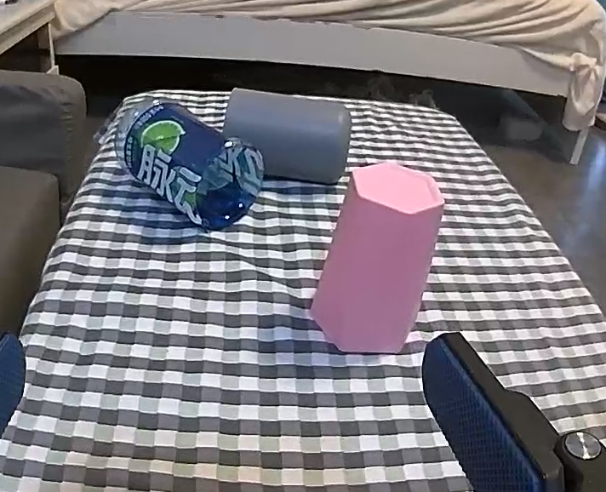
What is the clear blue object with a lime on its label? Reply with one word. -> Bottle
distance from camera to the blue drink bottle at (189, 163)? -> 343mm.
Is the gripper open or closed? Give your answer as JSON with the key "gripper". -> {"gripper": "open"}
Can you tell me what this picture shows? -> A gripper's view of a surface covered in checkered cloth, with a drink bottle and a grey cylinder lying on their sides, a pink six-sided object in front, and a bed in the background.
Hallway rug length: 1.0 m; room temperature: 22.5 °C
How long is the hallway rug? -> 1.0 m long
